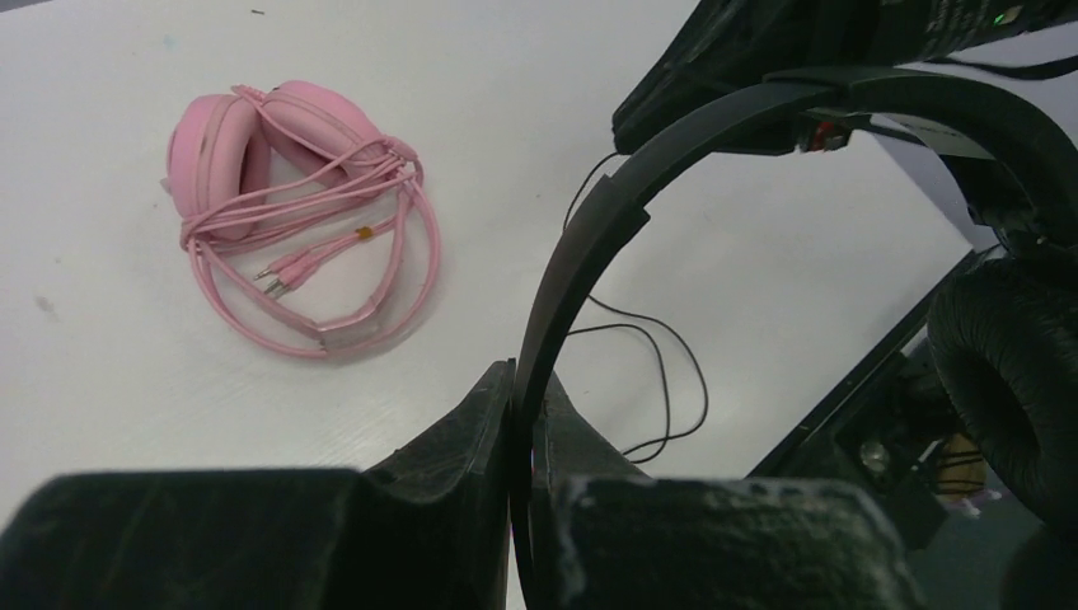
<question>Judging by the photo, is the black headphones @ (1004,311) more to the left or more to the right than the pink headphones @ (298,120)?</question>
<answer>right</answer>
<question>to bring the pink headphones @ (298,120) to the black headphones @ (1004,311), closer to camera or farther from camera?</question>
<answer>closer</answer>
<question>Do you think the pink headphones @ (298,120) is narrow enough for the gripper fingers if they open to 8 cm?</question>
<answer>no</answer>
